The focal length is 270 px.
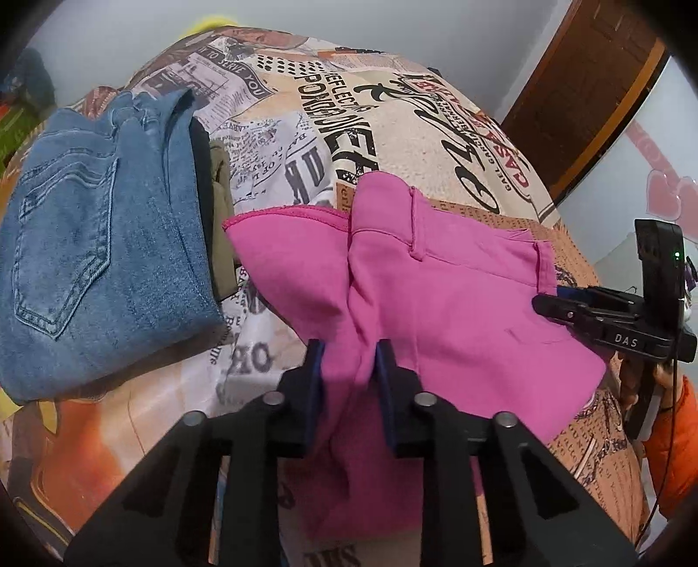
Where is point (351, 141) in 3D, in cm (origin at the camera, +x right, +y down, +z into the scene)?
(0.1, -10.1, 17.7)

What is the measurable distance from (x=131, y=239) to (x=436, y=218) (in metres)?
0.182

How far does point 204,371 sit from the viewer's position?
0.127 m

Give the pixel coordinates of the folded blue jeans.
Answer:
[92, 244]

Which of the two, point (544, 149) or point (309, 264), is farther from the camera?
point (544, 149)

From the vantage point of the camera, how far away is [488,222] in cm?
21.9

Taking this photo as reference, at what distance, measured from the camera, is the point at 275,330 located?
0.376 feet

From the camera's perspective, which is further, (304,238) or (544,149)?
(544,149)

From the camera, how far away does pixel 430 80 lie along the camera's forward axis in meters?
0.354

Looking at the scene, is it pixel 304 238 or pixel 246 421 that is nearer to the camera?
pixel 246 421

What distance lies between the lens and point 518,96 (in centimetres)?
141.5

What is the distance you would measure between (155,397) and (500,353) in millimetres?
195

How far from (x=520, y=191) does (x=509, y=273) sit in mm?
175

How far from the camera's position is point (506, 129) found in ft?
5.435

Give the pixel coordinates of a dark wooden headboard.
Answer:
[580,96]

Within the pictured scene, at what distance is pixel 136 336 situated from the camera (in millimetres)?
95

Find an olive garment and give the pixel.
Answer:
(223,244)

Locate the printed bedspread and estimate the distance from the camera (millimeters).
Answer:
(419, 144), 213 millimeters

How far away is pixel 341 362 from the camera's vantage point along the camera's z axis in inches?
4.10

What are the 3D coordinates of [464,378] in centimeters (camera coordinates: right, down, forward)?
(5.9, 5.0, 12.3)

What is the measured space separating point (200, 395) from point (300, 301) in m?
0.080
